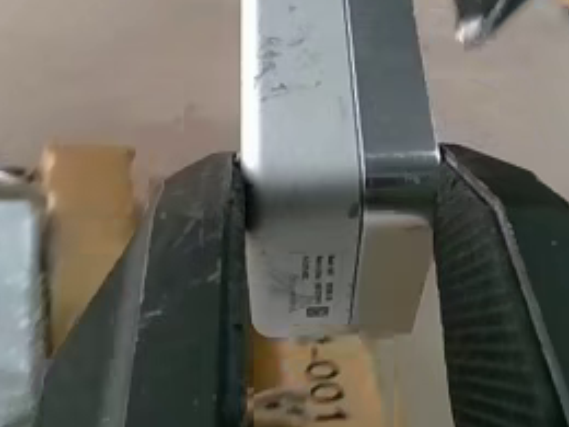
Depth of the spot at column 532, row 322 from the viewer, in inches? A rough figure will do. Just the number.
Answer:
3
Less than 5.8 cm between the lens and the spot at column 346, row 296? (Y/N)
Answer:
N.
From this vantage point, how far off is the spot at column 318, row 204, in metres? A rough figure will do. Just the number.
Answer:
0.10
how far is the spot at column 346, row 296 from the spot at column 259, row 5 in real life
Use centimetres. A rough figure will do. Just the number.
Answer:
4
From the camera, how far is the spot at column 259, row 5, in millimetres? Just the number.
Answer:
108
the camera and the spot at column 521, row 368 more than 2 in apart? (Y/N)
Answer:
Y.
